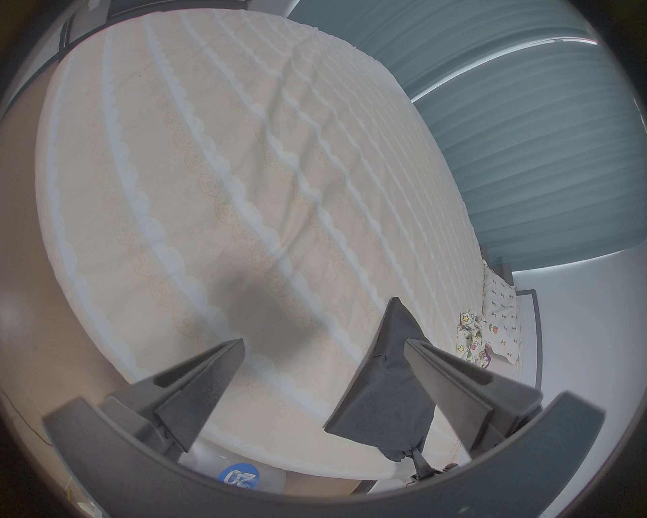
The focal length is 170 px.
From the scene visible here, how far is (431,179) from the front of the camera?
1.680ft

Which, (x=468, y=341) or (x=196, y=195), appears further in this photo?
(x=468, y=341)

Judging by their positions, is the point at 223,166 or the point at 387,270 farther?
the point at 387,270

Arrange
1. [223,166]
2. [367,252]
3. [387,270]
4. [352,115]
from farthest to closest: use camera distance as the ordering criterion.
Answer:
[352,115] → [387,270] → [367,252] → [223,166]

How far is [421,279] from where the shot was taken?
0.327 m

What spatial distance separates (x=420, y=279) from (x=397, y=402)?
0.227 meters

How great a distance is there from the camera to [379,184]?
0.932 ft

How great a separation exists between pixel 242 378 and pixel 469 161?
1711 millimetres

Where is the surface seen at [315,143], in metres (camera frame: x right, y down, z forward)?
(-0.010, -0.153, 0.207)

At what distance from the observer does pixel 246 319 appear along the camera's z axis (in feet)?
0.428

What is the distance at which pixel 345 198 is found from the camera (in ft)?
0.734

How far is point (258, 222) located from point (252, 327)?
0.091m

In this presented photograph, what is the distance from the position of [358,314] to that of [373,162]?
0.866 feet

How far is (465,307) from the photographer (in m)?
0.561

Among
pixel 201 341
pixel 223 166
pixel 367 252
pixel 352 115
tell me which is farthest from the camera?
pixel 352 115

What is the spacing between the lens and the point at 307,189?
188 mm

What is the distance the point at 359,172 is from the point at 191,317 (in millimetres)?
279

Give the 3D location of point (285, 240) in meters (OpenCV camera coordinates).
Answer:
(-0.035, -0.017, 0.163)

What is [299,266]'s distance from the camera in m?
0.168

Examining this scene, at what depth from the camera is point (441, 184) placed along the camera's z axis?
60.7 centimetres

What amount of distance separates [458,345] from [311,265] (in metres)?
0.584

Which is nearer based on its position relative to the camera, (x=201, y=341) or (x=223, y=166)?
(x=201, y=341)

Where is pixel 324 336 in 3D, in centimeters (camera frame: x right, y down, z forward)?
(0.2, 8.0, 17.3)
